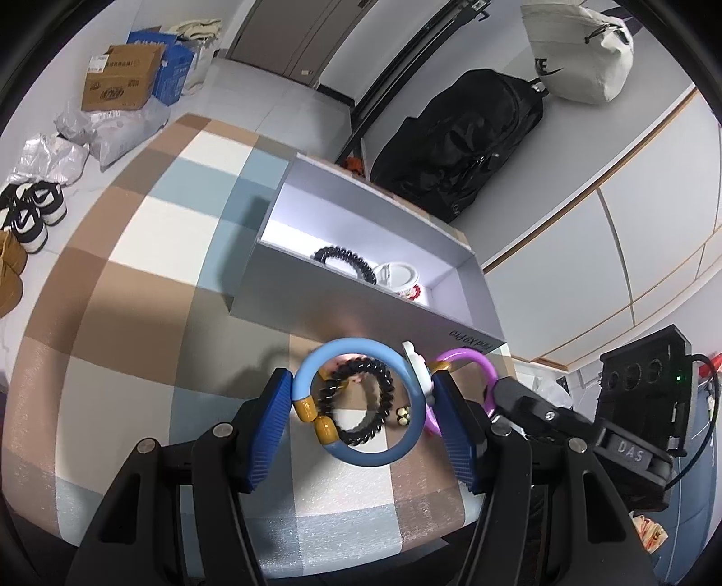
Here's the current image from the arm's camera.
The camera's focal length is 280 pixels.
- camera range to the checked tablecloth @ 135,280 (centimeters): 12.2
- how much farther the black backpack @ 460,139 is than the open silver box @ 342,302 (centimeters): 28.8
- pixel 313,121 depth value (centimeters): 140.9
- depth to pixel 227,252 (centimeters): 17.1
- pixel 414,542 distance from lens (centimeters): 12.9
- pixel 266,366 or pixel 460,422 in front: pixel 460,422
